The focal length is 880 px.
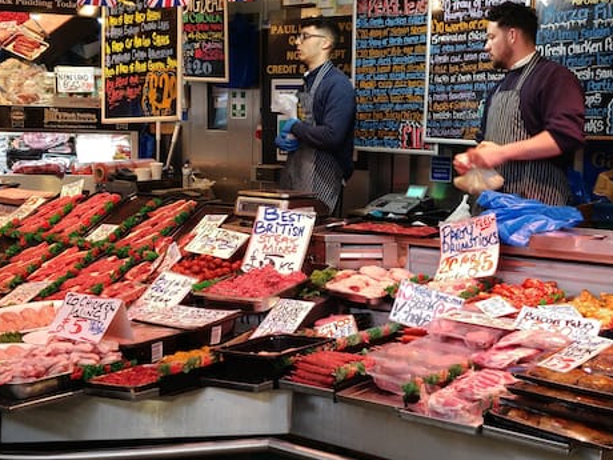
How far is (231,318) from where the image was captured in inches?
180

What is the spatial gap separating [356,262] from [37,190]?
5.04m

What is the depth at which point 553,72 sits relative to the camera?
512cm

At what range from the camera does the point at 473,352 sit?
12.6 feet

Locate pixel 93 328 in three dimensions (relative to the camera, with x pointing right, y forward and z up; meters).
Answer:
(-1.02, 4.36, -0.47)

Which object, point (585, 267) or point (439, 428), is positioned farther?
point (585, 267)

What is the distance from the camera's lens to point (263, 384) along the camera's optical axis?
11.9ft

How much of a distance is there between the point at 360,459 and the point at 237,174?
7.44 m

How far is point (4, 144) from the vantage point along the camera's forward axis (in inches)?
396

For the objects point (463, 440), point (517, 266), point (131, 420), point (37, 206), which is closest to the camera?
point (463, 440)

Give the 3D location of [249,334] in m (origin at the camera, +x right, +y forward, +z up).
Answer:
(-0.28, 4.46, -0.52)

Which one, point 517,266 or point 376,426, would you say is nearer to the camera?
point 376,426

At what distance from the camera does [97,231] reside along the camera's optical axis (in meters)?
6.51

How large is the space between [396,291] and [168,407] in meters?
1.38

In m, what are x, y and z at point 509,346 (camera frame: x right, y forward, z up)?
(0.88, 3.75, -0.50)

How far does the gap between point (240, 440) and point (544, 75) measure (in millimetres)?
2873

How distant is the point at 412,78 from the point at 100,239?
3.60 metres

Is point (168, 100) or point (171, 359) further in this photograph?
point (168, 100)

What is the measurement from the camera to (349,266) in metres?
5.14

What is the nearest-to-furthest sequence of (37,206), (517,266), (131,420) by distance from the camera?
(131,420) < (517,266) < (37,206)

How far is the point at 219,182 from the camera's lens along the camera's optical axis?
11.3 meters

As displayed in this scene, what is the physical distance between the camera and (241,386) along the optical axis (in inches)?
144

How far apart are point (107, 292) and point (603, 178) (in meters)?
4.03
